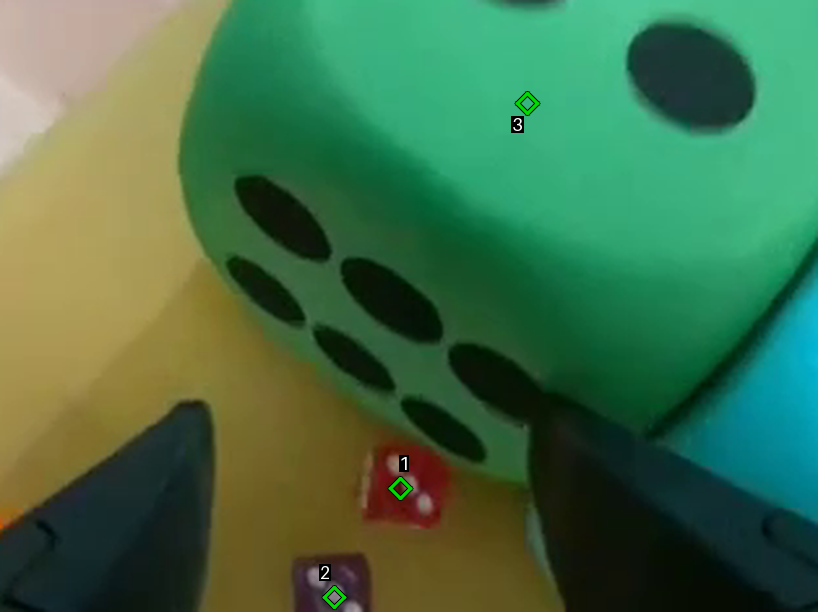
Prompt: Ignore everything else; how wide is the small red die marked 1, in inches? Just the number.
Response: 0.6

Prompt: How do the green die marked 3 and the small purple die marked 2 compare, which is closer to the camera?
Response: green die

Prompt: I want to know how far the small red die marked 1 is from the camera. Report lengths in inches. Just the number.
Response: 6.3

